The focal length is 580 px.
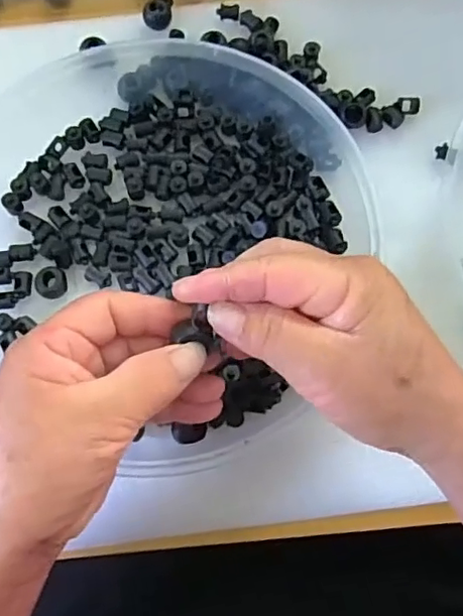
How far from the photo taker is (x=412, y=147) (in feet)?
1.166

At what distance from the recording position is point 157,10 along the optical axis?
0.376 m

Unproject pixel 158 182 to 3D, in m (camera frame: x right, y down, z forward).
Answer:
(-0.043, -0.073, 0.339)

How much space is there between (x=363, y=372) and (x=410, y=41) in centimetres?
26.3

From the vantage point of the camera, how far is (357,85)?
36.5 cm

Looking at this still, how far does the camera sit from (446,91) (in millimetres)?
367

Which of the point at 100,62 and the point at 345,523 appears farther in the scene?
the point at 100,62

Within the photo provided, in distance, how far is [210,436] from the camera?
0.303m

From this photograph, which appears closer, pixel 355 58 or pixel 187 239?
pixel 187 239

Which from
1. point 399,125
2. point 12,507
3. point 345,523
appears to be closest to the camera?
point 12,507

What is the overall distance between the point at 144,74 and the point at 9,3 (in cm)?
13.2

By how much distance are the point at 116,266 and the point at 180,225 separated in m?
0.043

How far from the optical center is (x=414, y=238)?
340 millimetres

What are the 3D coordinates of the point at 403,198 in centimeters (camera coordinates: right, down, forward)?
(10.2, -6.5, 34.7)

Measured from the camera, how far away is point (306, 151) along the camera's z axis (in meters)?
0.348

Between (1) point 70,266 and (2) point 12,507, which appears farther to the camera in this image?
(1) point 70,266

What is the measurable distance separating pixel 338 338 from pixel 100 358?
0.097m

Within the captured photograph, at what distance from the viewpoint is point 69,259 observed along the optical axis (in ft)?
1.076

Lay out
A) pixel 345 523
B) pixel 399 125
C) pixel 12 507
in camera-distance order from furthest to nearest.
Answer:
pixel 399 125
pixel 345 523
pixel 12 507

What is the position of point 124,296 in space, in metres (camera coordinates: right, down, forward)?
(-0.044, -0.005, 0.240)

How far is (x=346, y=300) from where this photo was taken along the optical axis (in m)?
0.218

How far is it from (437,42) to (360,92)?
65 mm

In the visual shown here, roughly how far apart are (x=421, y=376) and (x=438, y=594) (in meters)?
0.200
